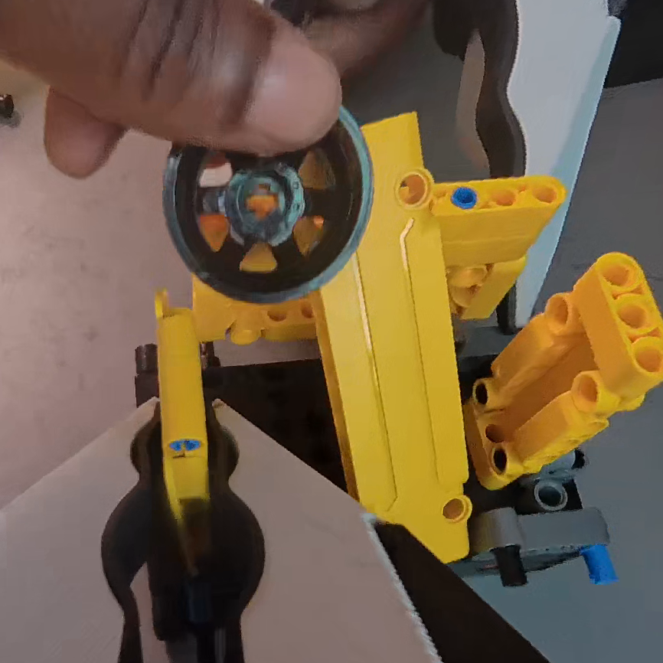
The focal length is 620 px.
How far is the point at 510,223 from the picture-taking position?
139mm

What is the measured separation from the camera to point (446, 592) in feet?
0.277

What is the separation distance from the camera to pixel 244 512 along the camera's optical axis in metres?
0.096

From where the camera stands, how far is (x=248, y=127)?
0.098 meters

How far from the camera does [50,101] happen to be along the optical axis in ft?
0.380

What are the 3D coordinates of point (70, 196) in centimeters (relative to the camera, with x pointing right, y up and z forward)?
(-9.1, 4.5, 21.2)

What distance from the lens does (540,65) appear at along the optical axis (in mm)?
161

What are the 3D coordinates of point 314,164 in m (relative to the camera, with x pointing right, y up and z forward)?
(-0.005, 0.028, 0.121)

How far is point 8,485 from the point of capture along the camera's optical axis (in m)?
0.152

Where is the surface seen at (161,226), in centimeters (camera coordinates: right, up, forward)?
(-5.9, 3.3, 21.2)

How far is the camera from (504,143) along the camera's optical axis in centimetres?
16.5

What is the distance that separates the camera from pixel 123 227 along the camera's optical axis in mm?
209
